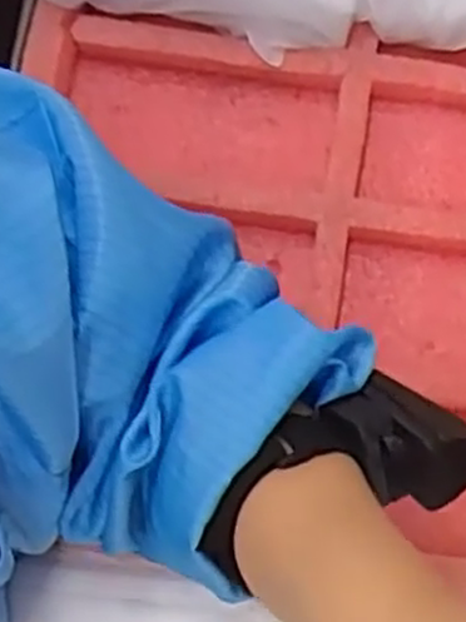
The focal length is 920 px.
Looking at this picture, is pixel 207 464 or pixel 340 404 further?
pixel 340 404

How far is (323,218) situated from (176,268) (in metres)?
0.135

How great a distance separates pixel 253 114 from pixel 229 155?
0.028m

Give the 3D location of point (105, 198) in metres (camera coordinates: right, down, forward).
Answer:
(-0.045, -0.039, 0.338)

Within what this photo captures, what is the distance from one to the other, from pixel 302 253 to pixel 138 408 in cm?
16.2

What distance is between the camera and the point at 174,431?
316 millimetres

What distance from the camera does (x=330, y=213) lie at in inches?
17.84

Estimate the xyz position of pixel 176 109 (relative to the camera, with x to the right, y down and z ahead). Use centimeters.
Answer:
(-2.9, -10.5, 50.4)

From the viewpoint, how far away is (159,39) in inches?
19.65

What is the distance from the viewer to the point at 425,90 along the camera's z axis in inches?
19.24

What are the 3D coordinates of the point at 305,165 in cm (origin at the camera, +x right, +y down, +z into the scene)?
(3.7, -7.3, 47.8)

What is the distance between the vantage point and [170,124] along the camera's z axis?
1.648 feet

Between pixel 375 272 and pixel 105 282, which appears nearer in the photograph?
pixel 105 282

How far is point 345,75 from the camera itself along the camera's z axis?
0.490m

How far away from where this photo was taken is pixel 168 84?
50.5 centimetres

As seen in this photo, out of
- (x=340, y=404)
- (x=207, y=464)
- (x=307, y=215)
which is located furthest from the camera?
(x=307, y=215)

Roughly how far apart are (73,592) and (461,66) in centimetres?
32.6

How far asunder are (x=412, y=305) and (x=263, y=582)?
0.644ft

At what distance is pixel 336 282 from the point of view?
0.460 meters

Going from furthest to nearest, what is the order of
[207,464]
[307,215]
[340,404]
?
[307,215]
[340,404]
[207,464]

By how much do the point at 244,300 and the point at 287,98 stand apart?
193 mm

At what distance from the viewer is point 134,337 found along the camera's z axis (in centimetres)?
32.0
